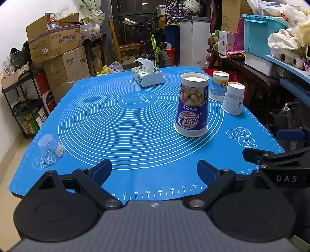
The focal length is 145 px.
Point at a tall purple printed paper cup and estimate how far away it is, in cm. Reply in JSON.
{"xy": [191, 105], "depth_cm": 27.4}
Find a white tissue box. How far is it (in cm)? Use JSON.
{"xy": [147, 76], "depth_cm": 51.5}
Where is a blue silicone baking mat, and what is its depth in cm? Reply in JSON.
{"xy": [120, 123], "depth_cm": 36.6}
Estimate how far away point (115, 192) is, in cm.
21.8
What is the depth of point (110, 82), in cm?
62.2
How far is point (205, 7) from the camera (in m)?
1.56
